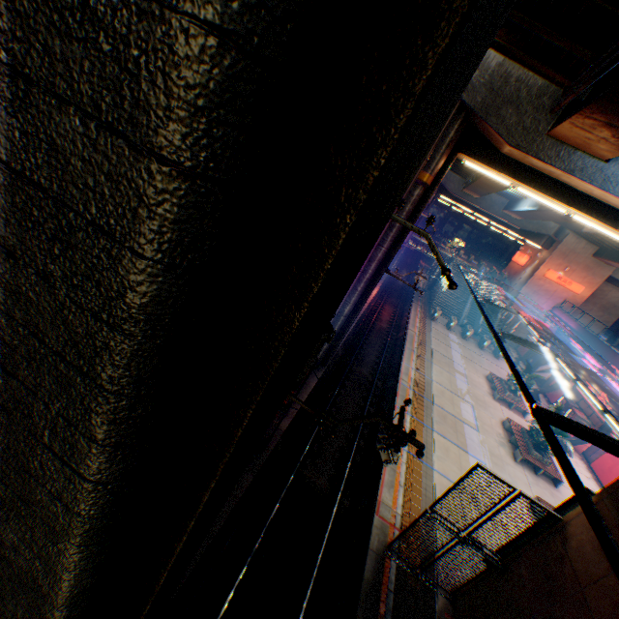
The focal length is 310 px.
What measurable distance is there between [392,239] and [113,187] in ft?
46.1

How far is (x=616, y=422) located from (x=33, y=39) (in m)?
15.1

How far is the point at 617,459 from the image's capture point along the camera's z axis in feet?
67.6

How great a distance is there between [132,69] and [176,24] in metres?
0.21

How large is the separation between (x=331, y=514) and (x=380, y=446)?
788 centimetres

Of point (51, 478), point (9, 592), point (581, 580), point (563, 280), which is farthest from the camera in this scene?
point (563, 280)

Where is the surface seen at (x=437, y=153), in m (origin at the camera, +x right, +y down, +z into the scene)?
(5.17, -6.30, 12.48)

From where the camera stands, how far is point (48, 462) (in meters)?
2.02

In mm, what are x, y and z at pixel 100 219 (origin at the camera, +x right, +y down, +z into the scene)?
(-856, -370, 1266)

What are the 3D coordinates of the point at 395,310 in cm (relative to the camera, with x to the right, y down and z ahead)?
(1011, 17, 3656)

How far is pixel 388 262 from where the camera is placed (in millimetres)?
15234

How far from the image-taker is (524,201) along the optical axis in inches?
1212

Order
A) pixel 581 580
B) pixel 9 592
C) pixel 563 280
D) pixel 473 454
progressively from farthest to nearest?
pixel 563 280 > pixel 473 454 > pixel 581 580 > pixel 9 592

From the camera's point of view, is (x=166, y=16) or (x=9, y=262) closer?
(x=166, y=16)

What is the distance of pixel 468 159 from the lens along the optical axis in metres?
13.0

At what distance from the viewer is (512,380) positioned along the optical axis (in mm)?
25875

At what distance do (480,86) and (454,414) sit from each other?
58.2 ft

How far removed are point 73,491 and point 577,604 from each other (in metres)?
10.4

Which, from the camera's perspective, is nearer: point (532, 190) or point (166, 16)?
point (166, 16)

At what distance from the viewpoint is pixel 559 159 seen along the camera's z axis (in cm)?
1084

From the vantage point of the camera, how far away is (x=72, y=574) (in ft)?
8.05

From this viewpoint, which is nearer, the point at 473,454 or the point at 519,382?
the point at 519,382

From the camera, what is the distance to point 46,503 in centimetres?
220
